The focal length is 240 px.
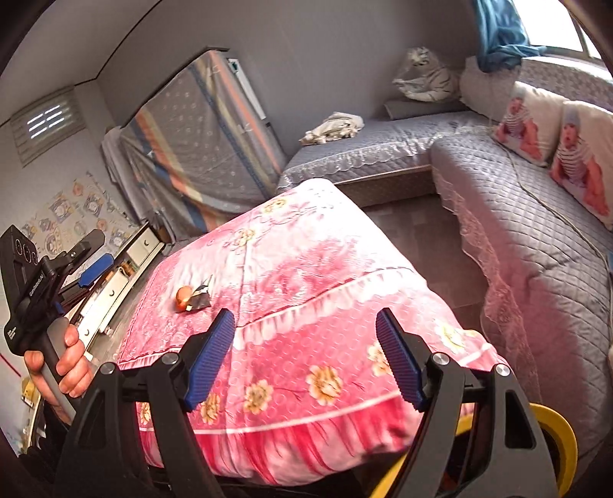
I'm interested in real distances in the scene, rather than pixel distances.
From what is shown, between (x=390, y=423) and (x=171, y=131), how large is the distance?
2.47m

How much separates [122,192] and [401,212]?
3.24m

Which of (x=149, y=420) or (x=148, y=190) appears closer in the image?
(x=149, y=420)

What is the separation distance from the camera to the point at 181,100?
1.55m

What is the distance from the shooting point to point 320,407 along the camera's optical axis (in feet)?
0.72

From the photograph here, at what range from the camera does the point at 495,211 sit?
0.51 metres

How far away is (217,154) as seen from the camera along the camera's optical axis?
187.6 cm

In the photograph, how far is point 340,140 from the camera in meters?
1.60

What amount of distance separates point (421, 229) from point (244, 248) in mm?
1015

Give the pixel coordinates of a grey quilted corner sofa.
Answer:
(529,230)

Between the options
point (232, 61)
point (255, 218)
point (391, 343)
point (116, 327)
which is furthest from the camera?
point (116, 327)

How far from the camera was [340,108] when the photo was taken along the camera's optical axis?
6.214ft

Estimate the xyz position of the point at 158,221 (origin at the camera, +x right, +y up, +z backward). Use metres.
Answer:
(-1.886, 0.349, -2.552)

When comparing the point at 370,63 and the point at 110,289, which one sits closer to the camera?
the point at 370,63

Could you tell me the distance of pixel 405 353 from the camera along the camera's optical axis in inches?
3.11

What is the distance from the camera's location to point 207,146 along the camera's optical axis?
1.83 m

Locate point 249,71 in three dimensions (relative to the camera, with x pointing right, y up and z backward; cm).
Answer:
(-55.8, 172.5, -176.4)

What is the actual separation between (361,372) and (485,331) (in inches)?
21.44

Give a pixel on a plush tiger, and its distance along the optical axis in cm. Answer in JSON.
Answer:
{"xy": [425, 81], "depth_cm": 136.4}
